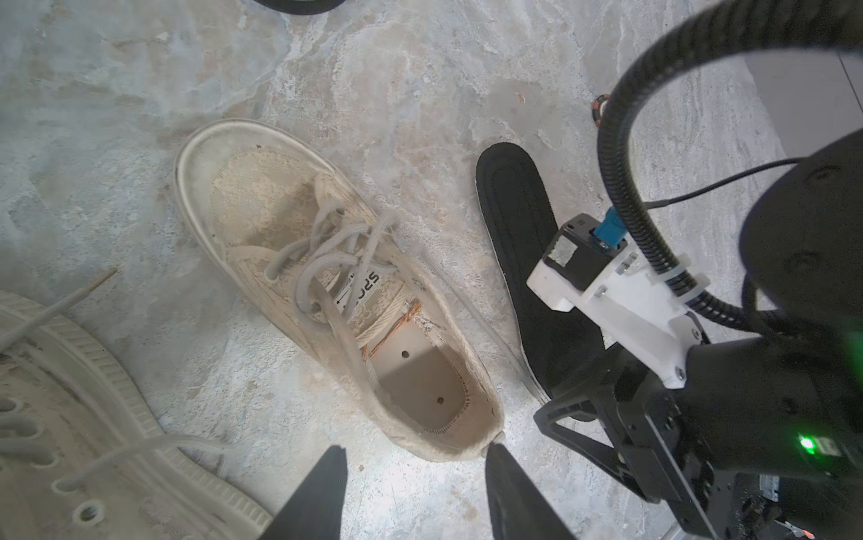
> Does the black insole at (512,219) lie left or right of the jaws?
right
> How far forward along the approach axis does the black insole at (512,219) sit relative to the gripper's fingertips in cm? Just the number.
19.4
